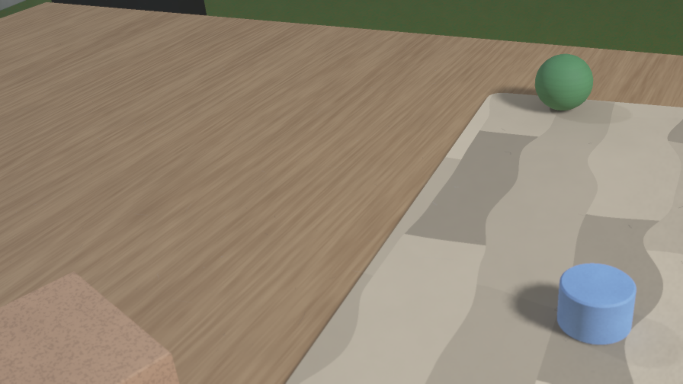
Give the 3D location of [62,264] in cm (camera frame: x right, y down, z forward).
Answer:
(-16.9, 4.4, 45.0)

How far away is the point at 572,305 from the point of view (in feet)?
1.122

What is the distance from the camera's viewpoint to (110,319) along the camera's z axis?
360 mm

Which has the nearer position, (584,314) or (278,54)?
(584,314)

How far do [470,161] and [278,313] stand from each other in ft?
0.636

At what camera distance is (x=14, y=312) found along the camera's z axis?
1.221 ft

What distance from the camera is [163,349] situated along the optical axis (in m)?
0.337

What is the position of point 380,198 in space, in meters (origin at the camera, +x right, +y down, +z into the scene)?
(0.026, 0.004, 0.485)

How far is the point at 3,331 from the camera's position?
35.9 cm

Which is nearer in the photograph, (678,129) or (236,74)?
(678,129)

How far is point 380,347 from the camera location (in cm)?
35.7

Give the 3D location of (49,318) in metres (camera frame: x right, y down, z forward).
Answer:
(-0.144, 0.062, 0.365)

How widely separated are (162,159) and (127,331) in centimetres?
23.6

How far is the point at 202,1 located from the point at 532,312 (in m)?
1.723

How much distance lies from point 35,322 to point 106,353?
0.050 metres

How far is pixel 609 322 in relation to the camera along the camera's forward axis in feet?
1.106

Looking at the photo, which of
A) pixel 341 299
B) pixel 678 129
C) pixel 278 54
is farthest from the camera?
pixel 278 54

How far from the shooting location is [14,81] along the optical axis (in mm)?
758

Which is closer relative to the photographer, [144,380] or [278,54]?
[144,380]

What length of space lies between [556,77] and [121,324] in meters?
0.360

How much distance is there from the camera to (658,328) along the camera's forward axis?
1.152 feet

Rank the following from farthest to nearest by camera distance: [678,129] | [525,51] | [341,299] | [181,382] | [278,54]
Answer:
[278,54]
[525,51]
[678,129]
[341,299]
[181,382]

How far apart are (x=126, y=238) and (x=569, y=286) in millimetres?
273
